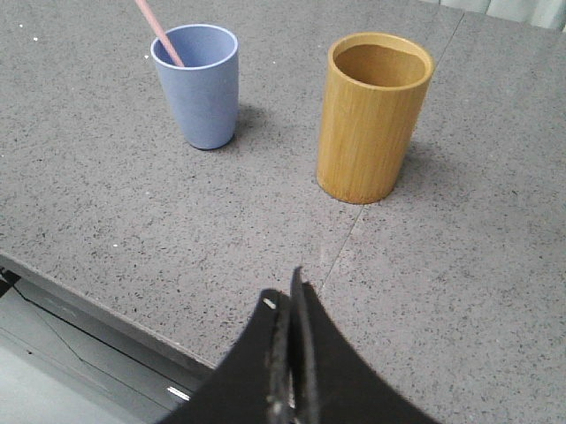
| farther item, the blue cup at pixel (199,86) vs the bamboo cylinder at pixel (373,117) | the blue cup |
| the blue cup at pixel (199,86) width across | 71 millimeters |
| depth at the chopstick at pixel (160,33) | 402 millimeters |
| the blue cup at pixel (199,86) actual length | 120 millimeters |
| the bamboo cylinder at pixel (373,117) overall length | 149 millimeters |
| breadth of the bamboo cylinder at pixel (373,117) | 77 millimeters |
